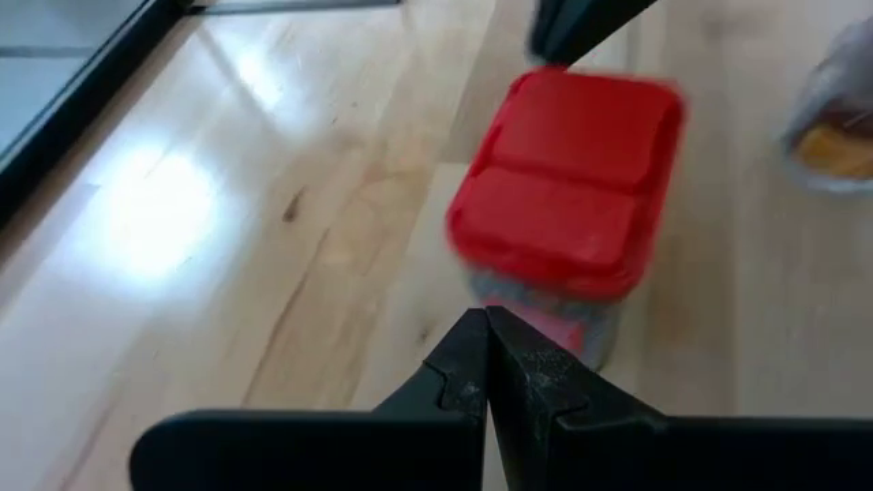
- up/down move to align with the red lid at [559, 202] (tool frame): Up 3 centimetres
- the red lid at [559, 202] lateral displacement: Right 2 centimetres
